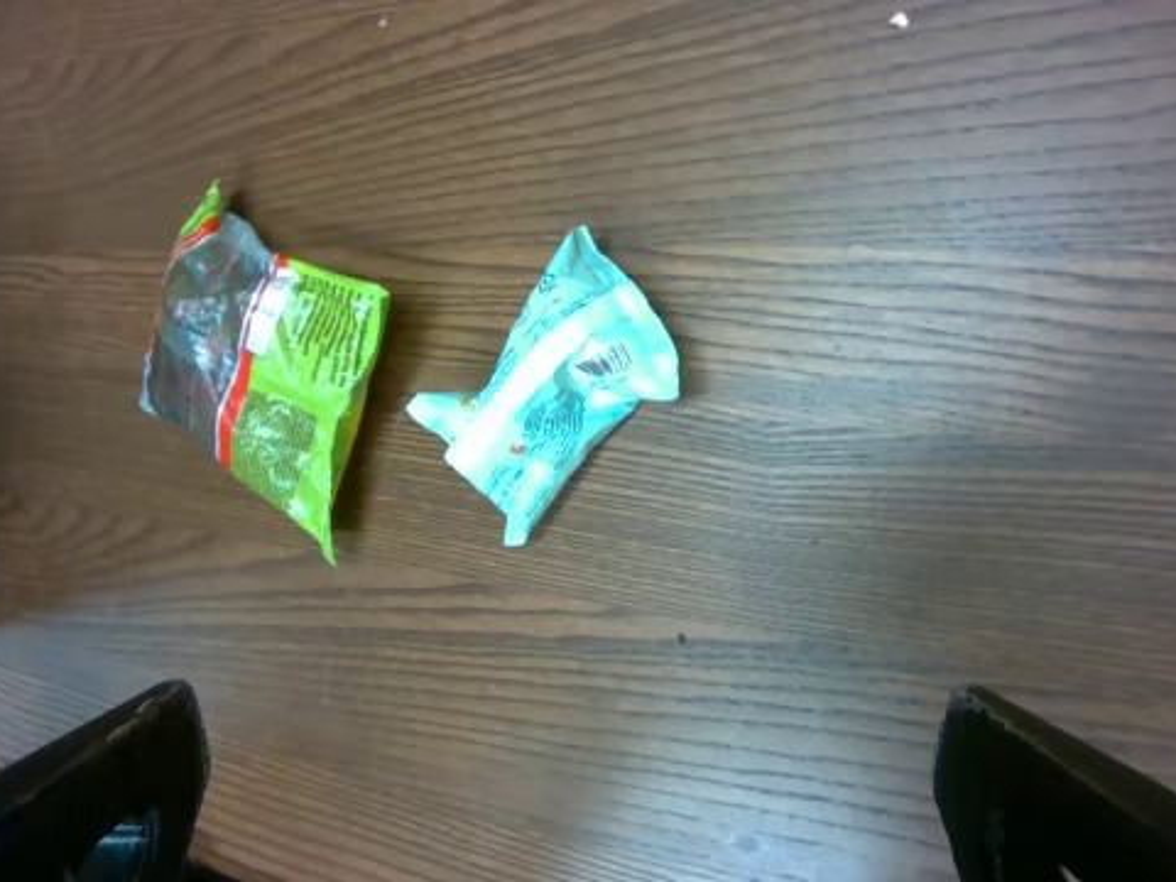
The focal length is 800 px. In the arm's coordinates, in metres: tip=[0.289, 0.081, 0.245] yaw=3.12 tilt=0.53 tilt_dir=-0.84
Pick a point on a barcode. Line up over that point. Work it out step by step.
Barcode: at (613, 358)
Where the gripper would land: (798, 494)
Offset right in the image ≈ -0.070 m
Offset up in the image ≈ 0.055 m
Image right, in the arm's axes = (cos(yaw), sin(yaw)) = (cos(3.12), sin(3.12)) = (-1.000, 0.022)
Image up, in the arm's axes = (-sin(yaw), cos(yaw)) = (-0.022, -1.000)
Move = offset right × image right + offset up × image up = -0.070 × (-1.000, 0.022) + 0.055 × (-0.022, -1.000) = (0.069, -0.057) m
Target = tip + move = (0.289, 0.081) + (0.069, -0.057) = (0.358, 0.024) m
Length of the move = √(0.069² + (-0.057)²) = 0.089 m
Lined up already (within 0.02 m)? 0.089 ≥ 0.02, so no
